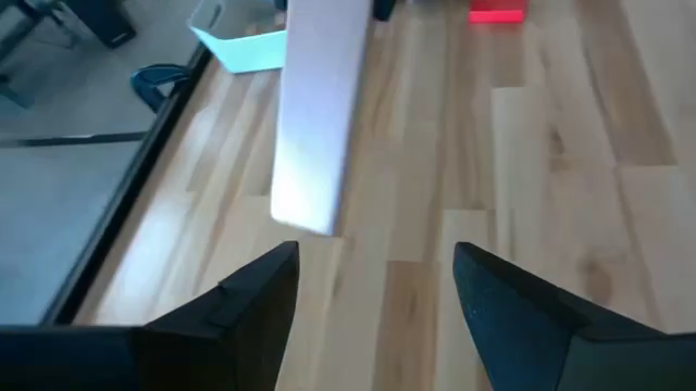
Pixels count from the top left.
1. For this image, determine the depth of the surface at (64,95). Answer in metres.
2.725 metres
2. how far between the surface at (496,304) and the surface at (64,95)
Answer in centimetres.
358.5 centimetres
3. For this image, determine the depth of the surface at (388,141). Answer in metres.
0.369 metres
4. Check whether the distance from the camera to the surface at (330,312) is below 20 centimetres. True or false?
False
